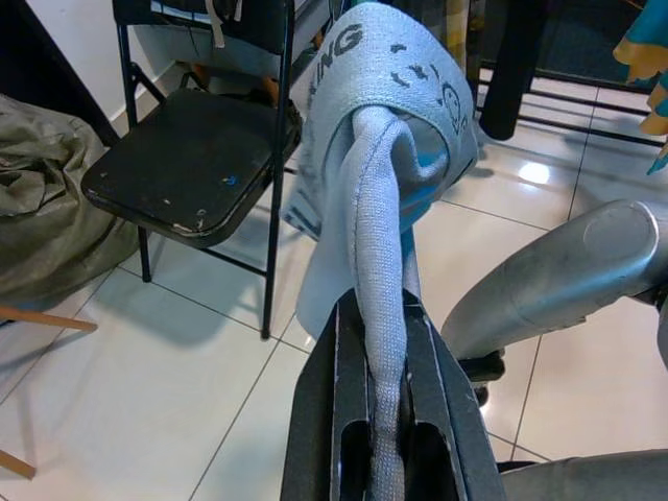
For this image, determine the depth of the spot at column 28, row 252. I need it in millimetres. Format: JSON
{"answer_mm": 972}
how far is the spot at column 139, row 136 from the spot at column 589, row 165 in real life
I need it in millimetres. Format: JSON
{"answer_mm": 1250}
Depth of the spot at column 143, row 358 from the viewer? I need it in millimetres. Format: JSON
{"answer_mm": 1006}
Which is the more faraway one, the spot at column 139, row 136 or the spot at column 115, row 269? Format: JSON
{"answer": "spot at column 115, row 269"}
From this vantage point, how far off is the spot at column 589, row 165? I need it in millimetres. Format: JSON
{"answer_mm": 1279}
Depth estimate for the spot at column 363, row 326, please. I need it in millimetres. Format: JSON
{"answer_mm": 81}
